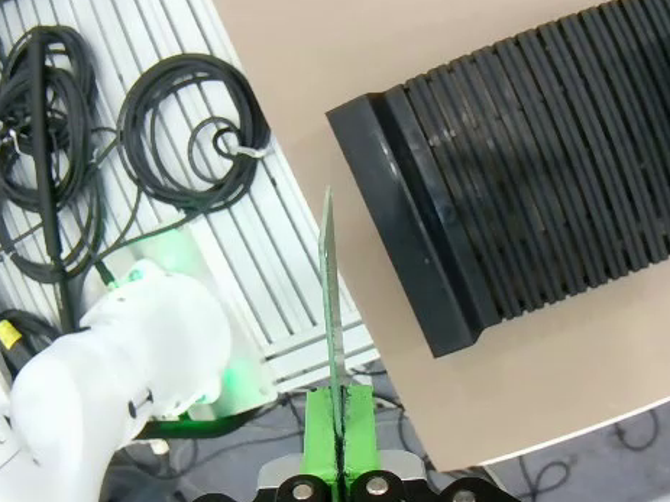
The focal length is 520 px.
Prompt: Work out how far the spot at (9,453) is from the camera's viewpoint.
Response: 30.6 cm

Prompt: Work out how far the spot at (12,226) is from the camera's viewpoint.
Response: 65.4 cm

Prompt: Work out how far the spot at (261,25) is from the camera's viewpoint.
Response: 37.1 cm

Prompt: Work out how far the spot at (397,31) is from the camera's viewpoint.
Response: 34.8 cm

